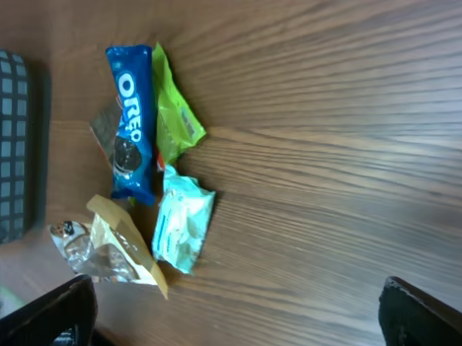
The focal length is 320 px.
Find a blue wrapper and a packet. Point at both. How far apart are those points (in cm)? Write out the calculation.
Blue wrapper: at (130, 58), depth ~ 37.3 cm
Packet: at (185, 212), depth ~ 37.5 cm
Gap in the image plane ~ 19.1 cm
Depth gap = 37.5 - 37.3 = 0.2 cm
Total distance = sqrt(gap in the image plane**2 + depth gap**2) = sqrt(19.1**2 + 0.2**2) = 19.1 cm
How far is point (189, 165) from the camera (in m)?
0.40
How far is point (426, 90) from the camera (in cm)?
25.2
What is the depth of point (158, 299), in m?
0.46
